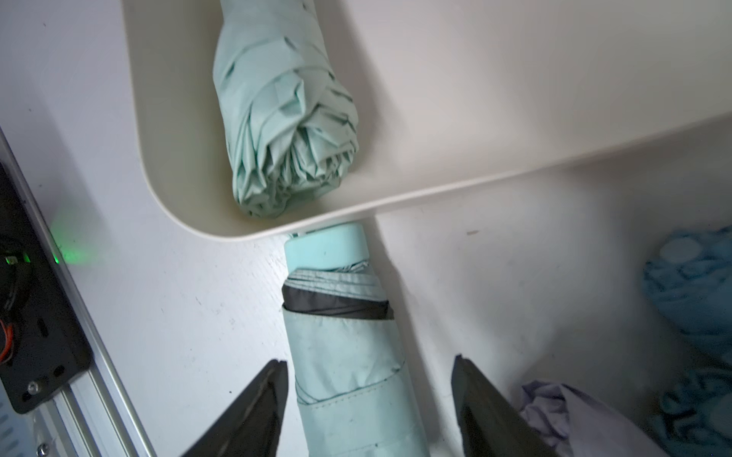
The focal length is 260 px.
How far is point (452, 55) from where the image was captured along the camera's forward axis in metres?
0.172

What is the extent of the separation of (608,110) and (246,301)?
271mm

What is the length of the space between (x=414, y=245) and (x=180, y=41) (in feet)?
0.593

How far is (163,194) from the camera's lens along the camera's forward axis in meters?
0.117

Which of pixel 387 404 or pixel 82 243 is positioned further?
pixel 82 243

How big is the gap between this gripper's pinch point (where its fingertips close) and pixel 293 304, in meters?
0.074

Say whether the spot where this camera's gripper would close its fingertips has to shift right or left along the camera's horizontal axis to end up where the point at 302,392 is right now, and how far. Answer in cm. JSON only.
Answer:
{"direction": "left", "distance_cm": 3.8}

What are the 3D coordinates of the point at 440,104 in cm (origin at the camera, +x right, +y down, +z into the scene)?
(4.9, -7.5, 17.1)

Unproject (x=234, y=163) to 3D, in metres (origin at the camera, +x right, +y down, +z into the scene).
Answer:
(-0.065, -0.029, 0.126)

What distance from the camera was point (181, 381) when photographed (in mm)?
196

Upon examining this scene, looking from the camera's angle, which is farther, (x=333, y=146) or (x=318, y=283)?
(x=318, y=283)

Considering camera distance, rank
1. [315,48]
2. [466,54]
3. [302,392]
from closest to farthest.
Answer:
1. [315,48]
2. [302,392]
3. [466,54]

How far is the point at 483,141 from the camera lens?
0.168m

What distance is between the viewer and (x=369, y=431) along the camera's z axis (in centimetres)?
14.2

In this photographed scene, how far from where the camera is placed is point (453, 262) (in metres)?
0.171

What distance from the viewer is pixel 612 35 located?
162 mm

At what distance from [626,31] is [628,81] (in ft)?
0.099

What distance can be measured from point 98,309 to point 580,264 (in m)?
0.359

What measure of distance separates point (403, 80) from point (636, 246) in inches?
6.93

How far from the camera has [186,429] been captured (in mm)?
194

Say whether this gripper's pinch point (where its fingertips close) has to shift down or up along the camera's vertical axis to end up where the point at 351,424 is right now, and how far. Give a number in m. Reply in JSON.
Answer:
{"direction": "down", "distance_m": 0.053}

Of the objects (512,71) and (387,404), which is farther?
(512,71)

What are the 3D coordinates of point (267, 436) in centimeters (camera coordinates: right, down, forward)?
(-3.3, 6.5, 8.4)

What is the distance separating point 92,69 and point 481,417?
1.156 ft

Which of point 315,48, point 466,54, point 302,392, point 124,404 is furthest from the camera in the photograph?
point 124,404

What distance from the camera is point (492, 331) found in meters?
0.166

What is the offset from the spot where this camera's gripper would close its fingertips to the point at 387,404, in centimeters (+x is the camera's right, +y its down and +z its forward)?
(1.1, 4.3, 4.9)
